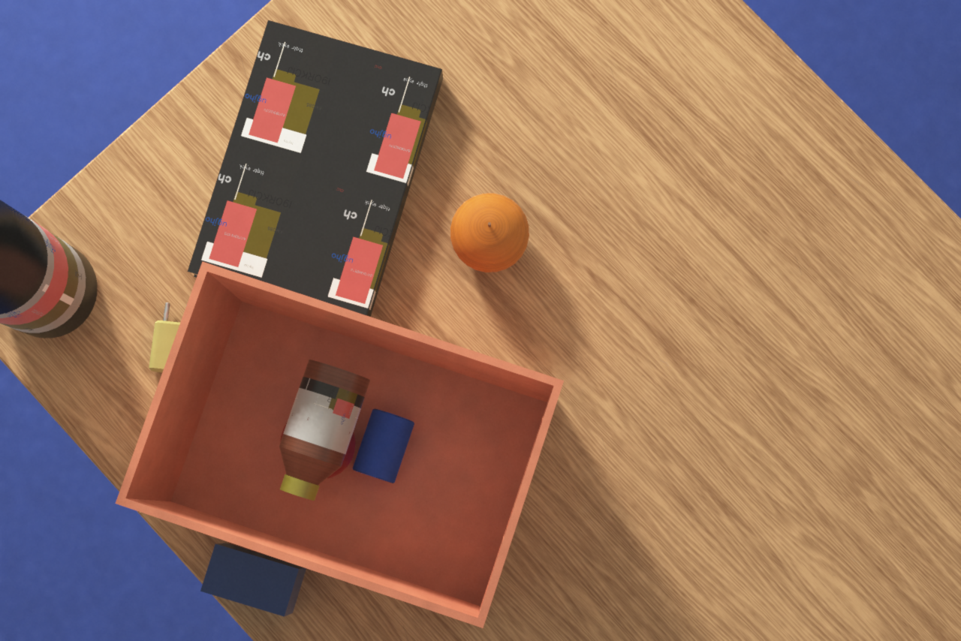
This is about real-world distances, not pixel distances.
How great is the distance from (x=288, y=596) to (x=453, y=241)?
0.335 meters

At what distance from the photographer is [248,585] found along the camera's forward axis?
130.9cm

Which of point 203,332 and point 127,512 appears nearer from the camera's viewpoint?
point 203,332

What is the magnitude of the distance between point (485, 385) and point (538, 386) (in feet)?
0.430

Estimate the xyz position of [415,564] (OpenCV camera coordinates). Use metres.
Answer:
(-0.057, 0.214, 1.360)

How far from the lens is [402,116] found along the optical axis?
1385mm

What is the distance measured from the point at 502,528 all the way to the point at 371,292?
0.237 metres

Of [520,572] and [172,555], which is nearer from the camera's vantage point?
[520,572]

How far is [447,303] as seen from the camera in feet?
4.569

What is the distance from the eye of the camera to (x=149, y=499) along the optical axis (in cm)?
128.4

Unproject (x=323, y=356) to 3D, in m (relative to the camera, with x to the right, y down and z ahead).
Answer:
(-0.140, 0.032, 1.385)

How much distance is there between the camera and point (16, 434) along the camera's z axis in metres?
2.183

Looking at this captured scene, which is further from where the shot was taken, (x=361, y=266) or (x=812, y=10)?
(x=812, y=10)

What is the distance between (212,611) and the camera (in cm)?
214.8

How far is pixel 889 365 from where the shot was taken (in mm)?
1381

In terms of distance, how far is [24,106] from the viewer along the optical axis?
2.245 meters

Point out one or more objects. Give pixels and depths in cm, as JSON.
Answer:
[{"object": "cylinder", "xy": [383, 446], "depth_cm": 133.5}, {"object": "bottle", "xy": [320, 426], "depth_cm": 125.8}]

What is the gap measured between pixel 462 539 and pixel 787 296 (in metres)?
0.362
